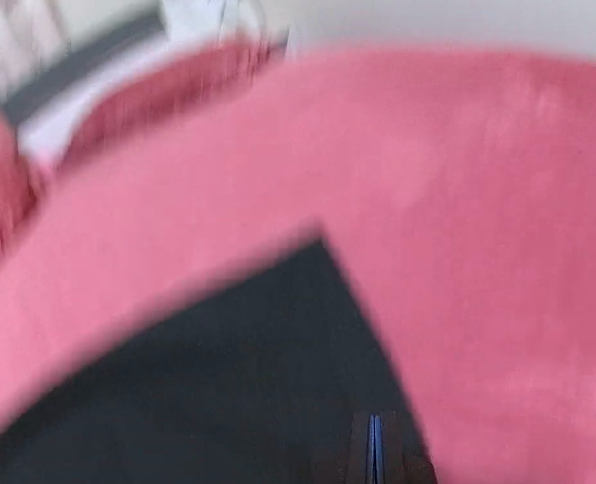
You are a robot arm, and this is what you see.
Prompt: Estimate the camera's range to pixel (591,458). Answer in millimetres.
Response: Roughly 136 mm.

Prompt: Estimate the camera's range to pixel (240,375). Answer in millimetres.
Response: Roughly 254 mm.

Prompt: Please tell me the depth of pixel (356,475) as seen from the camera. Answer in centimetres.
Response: 7.9 cm or so.

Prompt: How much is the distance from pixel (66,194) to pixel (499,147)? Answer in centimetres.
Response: Looks like 91.8 cm.

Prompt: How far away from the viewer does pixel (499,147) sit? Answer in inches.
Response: The camera is 14.0 in from pixel (499,147).

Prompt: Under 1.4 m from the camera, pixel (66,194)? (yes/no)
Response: Yes

